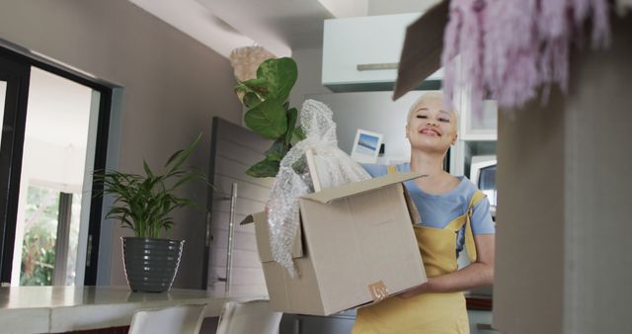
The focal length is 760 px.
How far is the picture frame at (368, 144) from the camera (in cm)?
329.5
